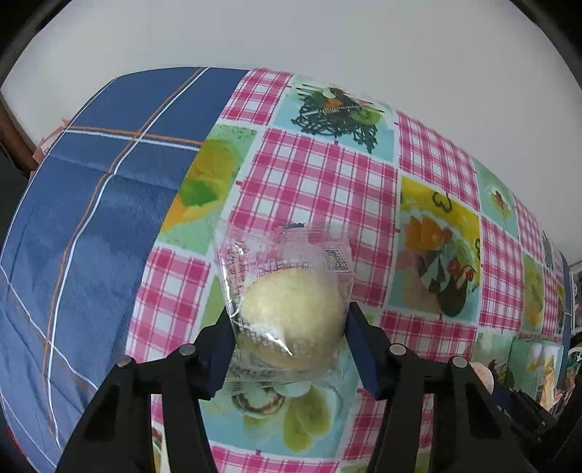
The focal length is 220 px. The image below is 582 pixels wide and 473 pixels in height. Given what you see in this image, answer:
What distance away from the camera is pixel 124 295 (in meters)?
0.127

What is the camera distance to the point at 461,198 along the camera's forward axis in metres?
0.183

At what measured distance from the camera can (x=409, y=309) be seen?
150 millimetres

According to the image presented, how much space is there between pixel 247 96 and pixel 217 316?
19.8 centimetres

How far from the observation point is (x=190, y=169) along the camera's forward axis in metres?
0.160

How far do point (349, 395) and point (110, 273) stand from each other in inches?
7.75

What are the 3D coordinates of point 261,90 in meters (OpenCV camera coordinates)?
(-0.028, -0.160, 0.181)

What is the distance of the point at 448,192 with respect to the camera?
18.2cm

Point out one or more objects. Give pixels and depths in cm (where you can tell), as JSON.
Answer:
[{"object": "blue plaid cloth", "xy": [91, 218]}, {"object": "pink-checked tablecloth", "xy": [320, 175], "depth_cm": 16.8}, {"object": "clear wrapper", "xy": [295, 313]}]

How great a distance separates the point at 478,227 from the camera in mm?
179

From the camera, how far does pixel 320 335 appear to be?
0.095 metres

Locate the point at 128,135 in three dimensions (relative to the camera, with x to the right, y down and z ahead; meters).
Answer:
(-0.175, -0.124, 0.170)

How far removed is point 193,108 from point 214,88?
4.5 cm

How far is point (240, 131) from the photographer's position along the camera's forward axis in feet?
0.564

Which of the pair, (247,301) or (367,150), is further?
(367,150)

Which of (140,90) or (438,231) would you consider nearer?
(438,231)

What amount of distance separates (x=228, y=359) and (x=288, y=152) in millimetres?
155
